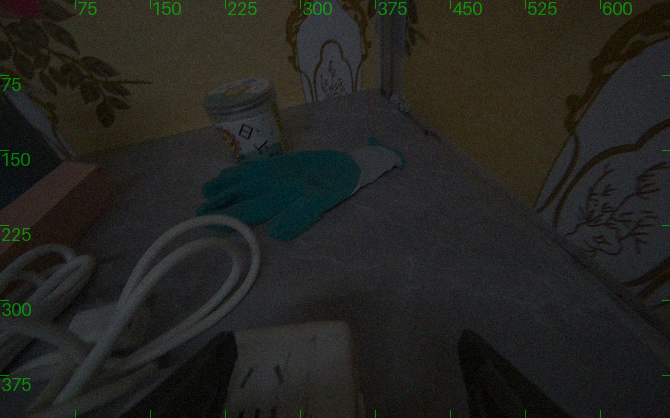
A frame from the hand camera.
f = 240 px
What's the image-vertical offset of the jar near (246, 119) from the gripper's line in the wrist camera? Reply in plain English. About 2.2 in up.
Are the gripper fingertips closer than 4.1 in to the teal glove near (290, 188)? Nope
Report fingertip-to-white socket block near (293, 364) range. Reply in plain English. Approximately 1.0 in.
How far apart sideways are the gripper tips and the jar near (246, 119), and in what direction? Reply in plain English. 4.3 in to the left.
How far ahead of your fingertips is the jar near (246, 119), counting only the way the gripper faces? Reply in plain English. Around 8.5 in forward.
